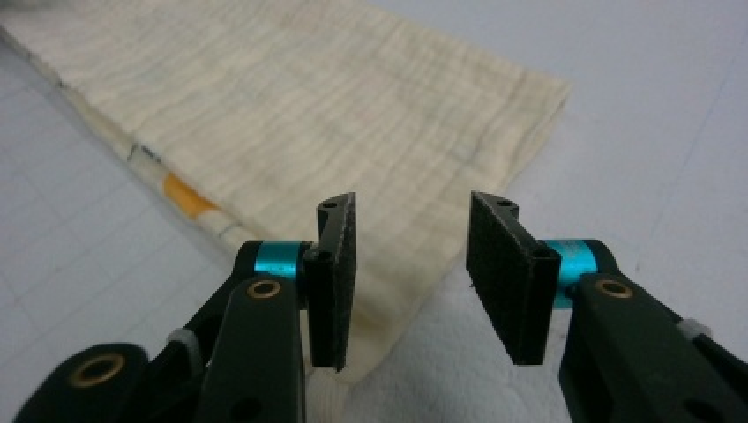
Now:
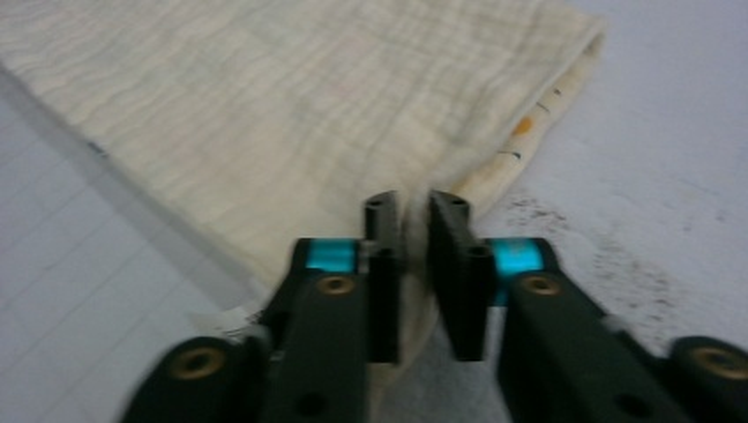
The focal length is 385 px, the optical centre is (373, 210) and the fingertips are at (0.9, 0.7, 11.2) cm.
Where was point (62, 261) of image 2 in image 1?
[74, 264]
